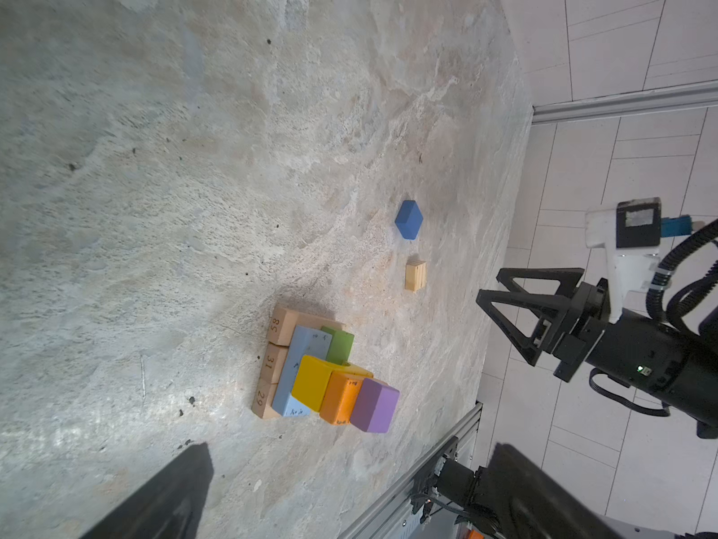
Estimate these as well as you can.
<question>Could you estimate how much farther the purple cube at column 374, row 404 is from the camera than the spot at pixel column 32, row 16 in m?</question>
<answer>about 0.074 m</answer>
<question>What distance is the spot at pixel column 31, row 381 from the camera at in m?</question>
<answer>about 0.124 m</answer>
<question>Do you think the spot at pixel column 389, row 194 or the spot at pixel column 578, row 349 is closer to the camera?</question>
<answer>the spot at pixel column 578, row 349</answer>
